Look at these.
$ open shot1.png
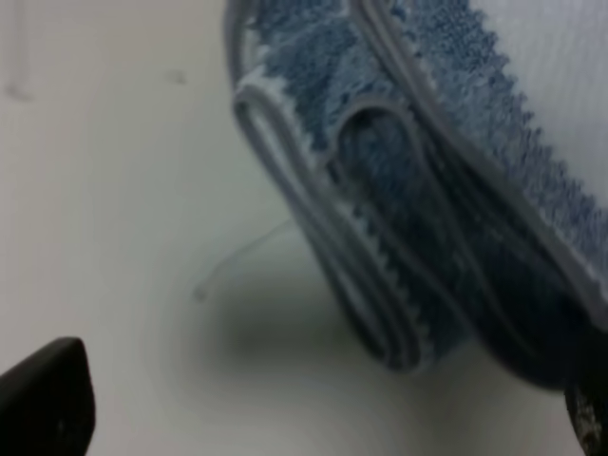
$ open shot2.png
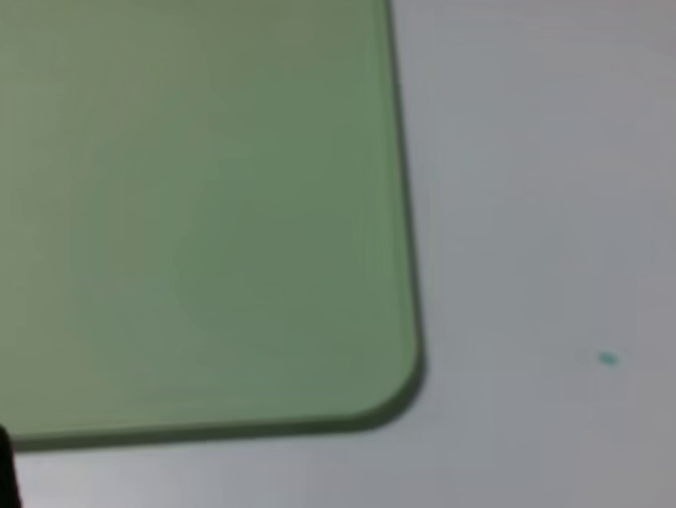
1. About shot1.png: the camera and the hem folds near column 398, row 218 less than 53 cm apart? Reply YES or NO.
YES
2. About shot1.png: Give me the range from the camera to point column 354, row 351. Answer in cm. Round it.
I'd estimate 27 cm.
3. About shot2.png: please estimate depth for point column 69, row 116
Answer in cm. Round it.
47 cm from the camera.
